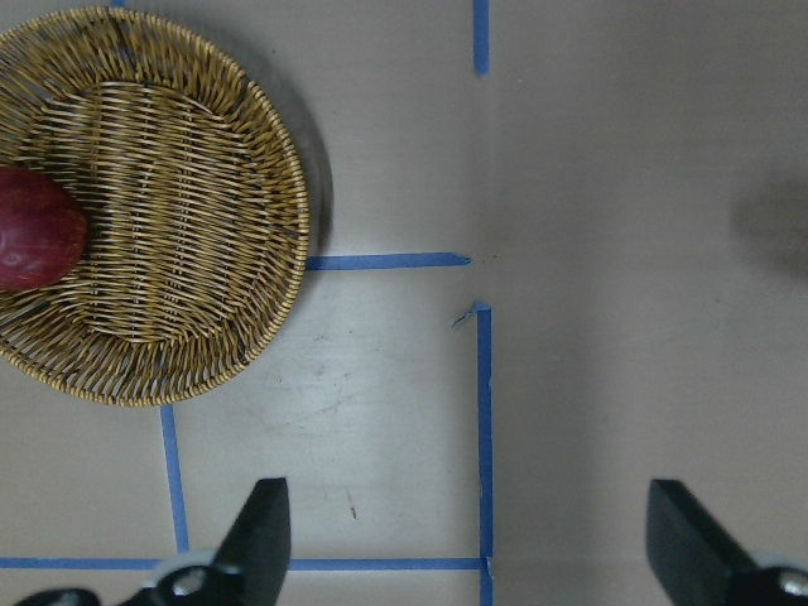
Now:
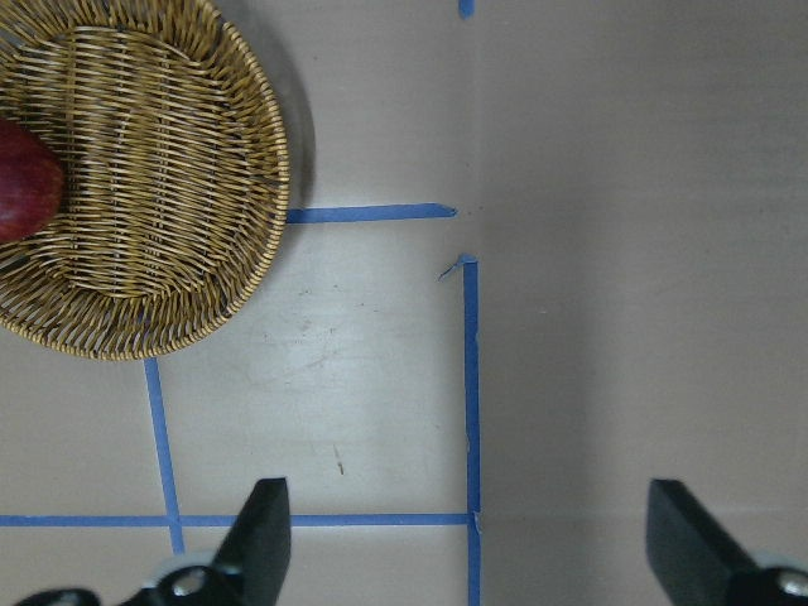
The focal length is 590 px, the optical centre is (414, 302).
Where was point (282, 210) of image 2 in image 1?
[301, 260]
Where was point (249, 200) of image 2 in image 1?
[267, 248]
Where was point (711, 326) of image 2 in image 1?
[722, 373]
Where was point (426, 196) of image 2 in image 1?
[441, 245]
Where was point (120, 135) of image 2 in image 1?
[143, 185]
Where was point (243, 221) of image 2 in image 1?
[261, 269]
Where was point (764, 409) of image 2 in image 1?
[775, 456]
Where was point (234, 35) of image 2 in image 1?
[258, 94]
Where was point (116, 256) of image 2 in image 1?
[135, 302]
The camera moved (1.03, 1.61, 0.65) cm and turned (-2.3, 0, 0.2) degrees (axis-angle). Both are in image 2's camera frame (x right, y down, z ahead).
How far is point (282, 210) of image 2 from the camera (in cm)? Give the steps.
Same point in image 1: (301, 260)
Lens distortion: small
Corrected for the turn = (301, 260) rotated by (2.3, 0, -0.2) degrees = (300, 237)
Disparity in y = 237 - 210 = 27 px
Pixels from centre = 237 - 302 = -65 px
Depth = (focal length * move down - pixels from centre * move ahead) / disparity = (590 * 1.61 - (-65) * 0.65) / 27 = (949.9 - (-42.25)) / 27 = 992.15 / 27 = 36.7 cm
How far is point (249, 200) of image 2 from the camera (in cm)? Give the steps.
Same point in image 1: (267, 248)
Lens distortion: small
Corrected for the turn = (267, 248) rotated by (2.3, 0, -0.2) degrees = (266, 225)
Disparity in y = 225 - 200 = 25 px
Pixels from centre = 225 - 302 = -77 px
Depth = (focal length * move down - pixels from centre * move ahead) / disparity = (590 * 1.61 - (-77) * 0.65) / 25 = (949.9 - (-50.05)) / 25 = 999.95 / 25 = 40.0 cm
